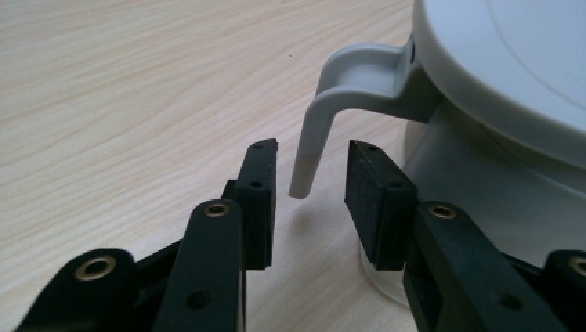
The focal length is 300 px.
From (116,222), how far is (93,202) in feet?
0.063

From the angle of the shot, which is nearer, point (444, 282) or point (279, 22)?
point (444, 282)

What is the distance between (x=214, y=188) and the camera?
0.162 meters

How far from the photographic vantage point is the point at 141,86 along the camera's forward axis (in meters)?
0.205

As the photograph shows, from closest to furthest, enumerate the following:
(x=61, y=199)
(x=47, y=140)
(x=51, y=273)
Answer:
(x=51, y=273)
(x=61, y=199)
(x=47, y=140)

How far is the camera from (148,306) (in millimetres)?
64

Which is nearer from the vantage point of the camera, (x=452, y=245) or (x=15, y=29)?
(x=452, y=245)

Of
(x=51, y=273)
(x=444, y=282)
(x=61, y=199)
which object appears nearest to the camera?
(x=444, y=282)

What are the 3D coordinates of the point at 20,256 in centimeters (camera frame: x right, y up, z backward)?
(-12.7, -4.3, -13.9)

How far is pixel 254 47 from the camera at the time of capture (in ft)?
0.762

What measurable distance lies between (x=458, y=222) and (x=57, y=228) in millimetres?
175

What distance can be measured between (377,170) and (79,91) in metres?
0.210

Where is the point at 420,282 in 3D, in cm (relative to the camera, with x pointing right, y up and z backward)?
(3.3, -3.0, -7.6)

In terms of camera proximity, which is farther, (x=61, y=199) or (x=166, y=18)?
(x=166, y=18)

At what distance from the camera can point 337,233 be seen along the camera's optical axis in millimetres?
150

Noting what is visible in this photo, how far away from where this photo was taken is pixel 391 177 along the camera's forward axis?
0.084 m

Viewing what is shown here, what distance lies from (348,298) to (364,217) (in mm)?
57

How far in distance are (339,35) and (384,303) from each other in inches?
7.98

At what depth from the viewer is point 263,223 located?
0.082 meters

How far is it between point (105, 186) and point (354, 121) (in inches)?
5.91

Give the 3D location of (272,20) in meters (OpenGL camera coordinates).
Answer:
(-0.016, 0.124, -0.255)

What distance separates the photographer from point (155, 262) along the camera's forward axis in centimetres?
6.8

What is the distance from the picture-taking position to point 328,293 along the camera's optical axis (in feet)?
0.437
